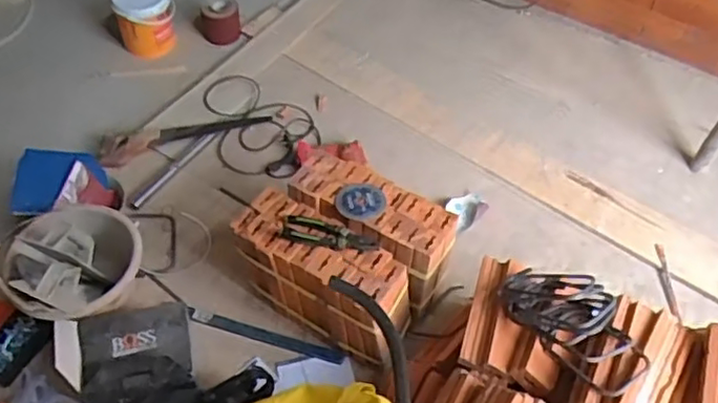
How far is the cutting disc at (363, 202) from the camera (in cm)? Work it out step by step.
Edges: (334, 202), (387, 202)
Actual size across the line of sight ≈ 10.6 cm
Apparent size = 387 − 334 = 53 px
Focal length ≈ 670 px
Depth = focal length × actual size ÷ apparent size = 670 × 10.6 ÷ 53 = 134.0 cm
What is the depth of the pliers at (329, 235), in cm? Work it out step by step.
Edges: (282, 225), (379, 245)
Actual size across the line of sight ≈ 19.1 cm
Apparent size = √((379 − 282)² + (245 − 225)²) = 99 px
Depth = focal length × actual size ÷ apparent size = 670 × 19.1 ÷ 99 = 129.3 cm
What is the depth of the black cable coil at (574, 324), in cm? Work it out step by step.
Edges: (517, 271), (641, 376)
Actual size across the line of sight ≈ 27.3 cm
Apparent size = √((641 − 517)² + (376 − 271)²) = 162 px
Depth = focal length × actual size ÷ apparent size = 670 × 27.3 ÷ 162 = 112.9 cm
